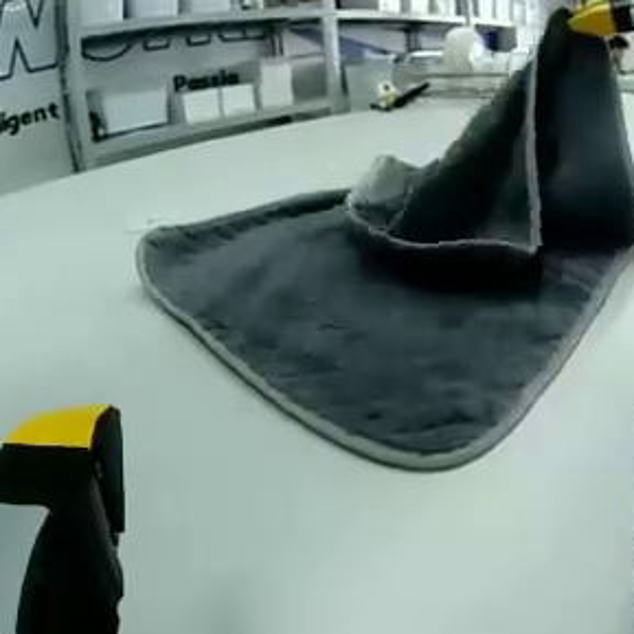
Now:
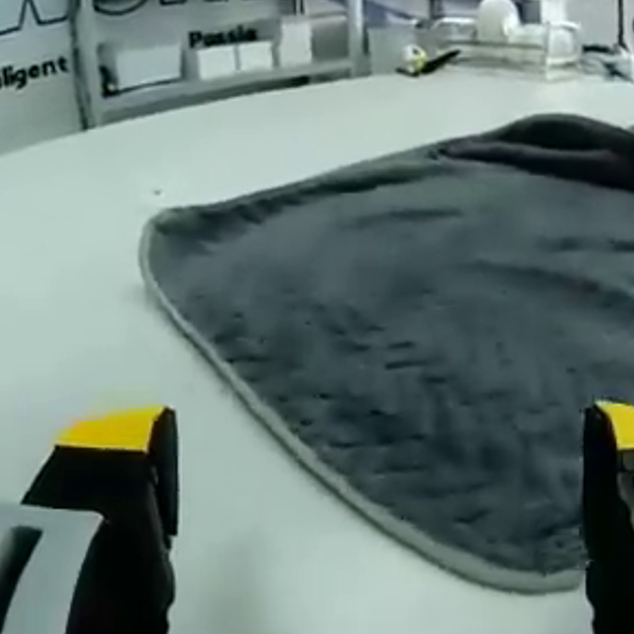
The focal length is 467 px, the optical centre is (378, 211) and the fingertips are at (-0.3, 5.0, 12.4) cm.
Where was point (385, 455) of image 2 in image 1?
[345, 397]
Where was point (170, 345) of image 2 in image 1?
[164, 327]
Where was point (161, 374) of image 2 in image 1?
[158, 347]
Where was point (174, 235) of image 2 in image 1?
[165, 249]
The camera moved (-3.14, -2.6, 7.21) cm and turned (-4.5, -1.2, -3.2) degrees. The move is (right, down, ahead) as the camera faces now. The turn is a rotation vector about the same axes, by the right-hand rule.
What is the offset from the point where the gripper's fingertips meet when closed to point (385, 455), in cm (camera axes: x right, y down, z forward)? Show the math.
Same point in image 1: (345, 397)
Lens distortion: too large to triangulate
Depth ≈ 15.4 cm
Right of the camera ≈ 0.2 cm
Down from the camera ≈ 8.9 cm
Offset = (right, down, depth) - fingertips = (0.2, 8.9, 15.4) - (-0.3, 5.0, 12.4) = (0.5, 3.9, 3.0) cm
Between the fingers? no
